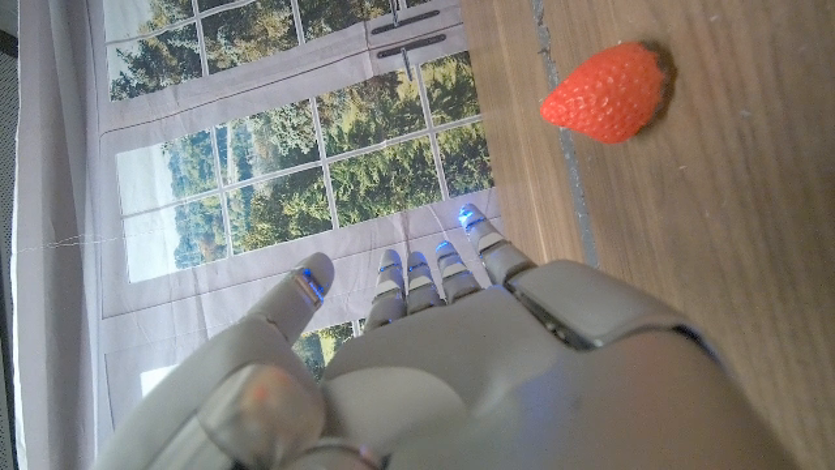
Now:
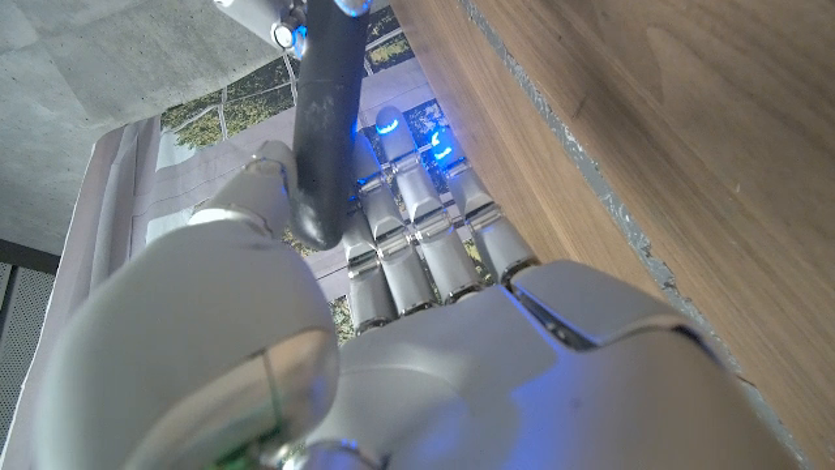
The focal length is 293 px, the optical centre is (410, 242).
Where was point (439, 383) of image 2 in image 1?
moved
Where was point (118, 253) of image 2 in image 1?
[76, 23]
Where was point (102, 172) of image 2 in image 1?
out of view
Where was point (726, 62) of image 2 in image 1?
out of view
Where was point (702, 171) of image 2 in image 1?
out of view
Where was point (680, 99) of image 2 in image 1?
out of view
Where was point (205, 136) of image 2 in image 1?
out of view
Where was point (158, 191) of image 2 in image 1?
out of view
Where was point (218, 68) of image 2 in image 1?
out of view
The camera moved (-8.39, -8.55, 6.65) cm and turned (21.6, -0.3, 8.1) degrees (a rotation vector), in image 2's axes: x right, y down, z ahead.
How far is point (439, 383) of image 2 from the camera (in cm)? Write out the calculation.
In image 1: it moved, so can't triangulate
Depth ~ 5.8 cm
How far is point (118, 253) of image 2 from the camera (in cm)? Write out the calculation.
In image 1: (76, 23)
Lens distortion: small, but non-square pixels can throw off triangulation
Depth ~ 61.5 cm
